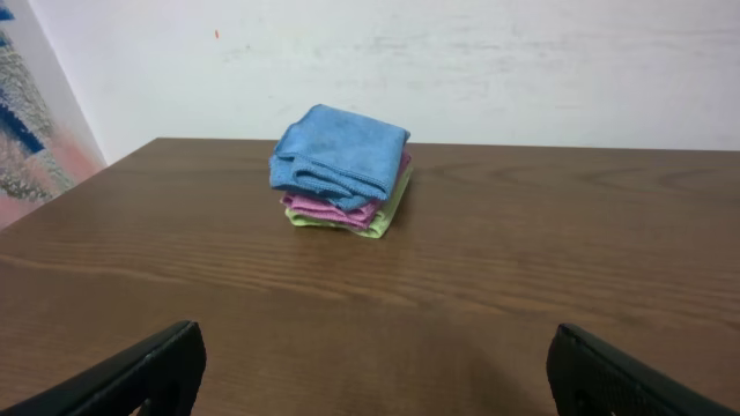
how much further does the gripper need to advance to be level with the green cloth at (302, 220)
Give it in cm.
30.5 cm
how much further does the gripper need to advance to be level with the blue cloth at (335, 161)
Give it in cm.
28.7 cm
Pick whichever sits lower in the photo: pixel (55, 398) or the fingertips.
pixel (55, 398)
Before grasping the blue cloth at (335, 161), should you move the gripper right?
no
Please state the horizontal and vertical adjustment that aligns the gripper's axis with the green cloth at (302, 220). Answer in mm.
left 80 mm; down 127 mm
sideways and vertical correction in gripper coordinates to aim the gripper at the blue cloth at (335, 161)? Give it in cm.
left 3.7 cm; down 5.0 cm
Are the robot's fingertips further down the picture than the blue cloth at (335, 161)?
yes
